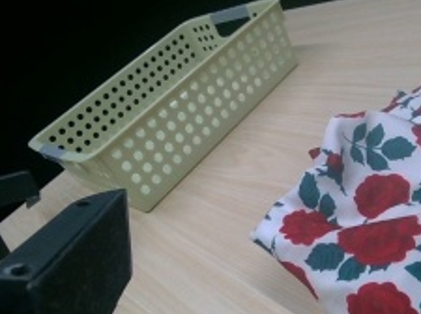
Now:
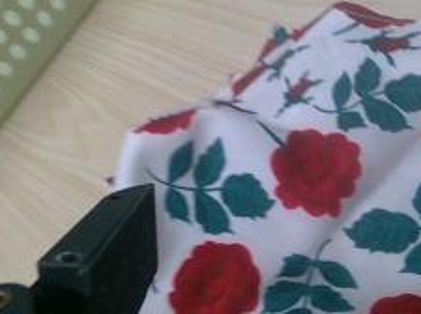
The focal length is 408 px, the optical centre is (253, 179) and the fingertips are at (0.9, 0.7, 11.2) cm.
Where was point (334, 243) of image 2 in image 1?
out of view
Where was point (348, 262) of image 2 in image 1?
out of view
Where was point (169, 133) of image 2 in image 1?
[354, 118]
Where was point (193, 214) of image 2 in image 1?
[366, 160]
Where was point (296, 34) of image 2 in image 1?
[413, 91]
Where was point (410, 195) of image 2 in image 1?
out of view
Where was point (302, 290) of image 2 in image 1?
out of view
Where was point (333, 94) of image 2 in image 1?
out of view
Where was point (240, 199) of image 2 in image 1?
[394, 149]
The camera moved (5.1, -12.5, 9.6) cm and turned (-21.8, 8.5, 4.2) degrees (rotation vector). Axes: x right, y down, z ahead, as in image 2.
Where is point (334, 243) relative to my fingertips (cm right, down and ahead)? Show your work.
Match in image 1: out of view, so can't triangulate
Depth ≈ 13.5 cm
Right of the camera = (x − centre x) × depth / focal length = (334 − 253) × 13.5 / 408 = 2.7 cm
Down from the camera = (y − centre y) × depth / focal length = (243 − 179) × 13.5 / 408 = 2.1 cm
Offset = (right, down, depth) − fingertips = (2.7, 2.1, 13.5) − (0.9, 0.7, 11.2) = (1.8, 1.4, 2.3) cm
Between the fingers? no
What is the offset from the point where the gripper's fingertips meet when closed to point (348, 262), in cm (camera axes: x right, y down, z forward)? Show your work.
Match in image 1: out of view, so can't triangulate
Depth ≈ 13.3 cm
Right of the camera = (x − centre x) × depth / focal length = (348 − 253) × 13.3 / 408 = 3.1 cm
Down from the camera = (y − centre y) × depth / focal length = (262 − 179) × 13.3 / 408 = 2.7 cm
Offset = (right, down, depth) − fingertips = (3.1, 2.7, 13.3) − (0.9, 0.7, 11.2) = (2.2, 2.0, 2.1) cm
Between the fingers? no
